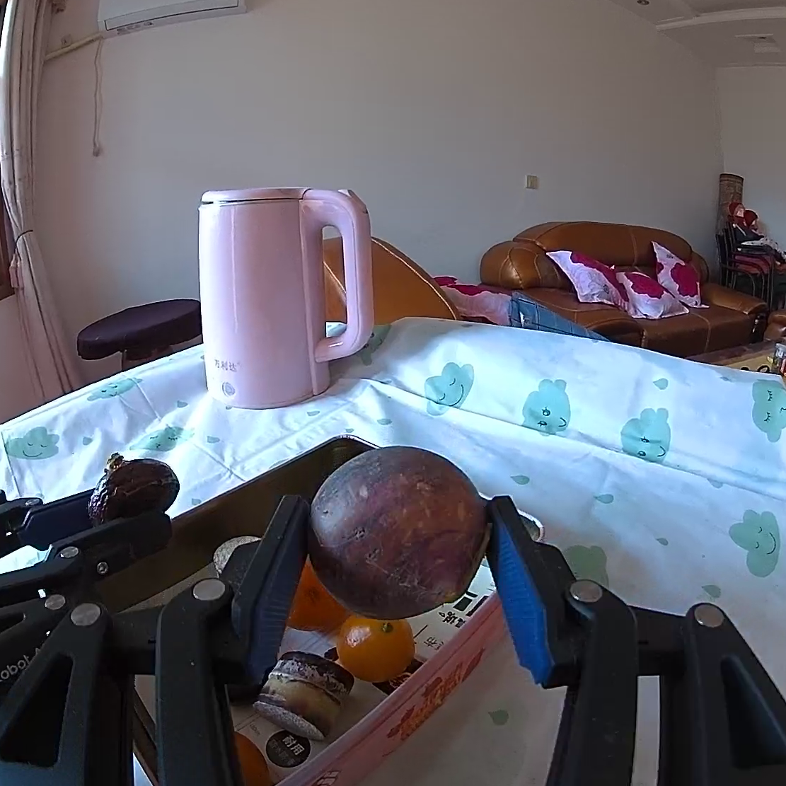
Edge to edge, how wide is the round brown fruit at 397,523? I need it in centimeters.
4.5cm, roughly.
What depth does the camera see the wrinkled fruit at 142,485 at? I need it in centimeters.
Roughly 14.4cm.
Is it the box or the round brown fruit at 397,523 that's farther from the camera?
It's the box.
